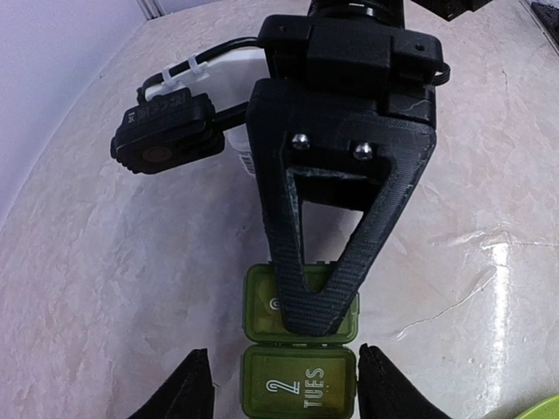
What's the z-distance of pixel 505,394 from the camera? Roughly 119 mm
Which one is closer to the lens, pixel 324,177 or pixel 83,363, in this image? Pixel 324,177
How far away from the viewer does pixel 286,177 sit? Roughly 108 mm
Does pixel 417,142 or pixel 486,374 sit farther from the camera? Pixel 486,374
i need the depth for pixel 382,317 Roughly 164 mm
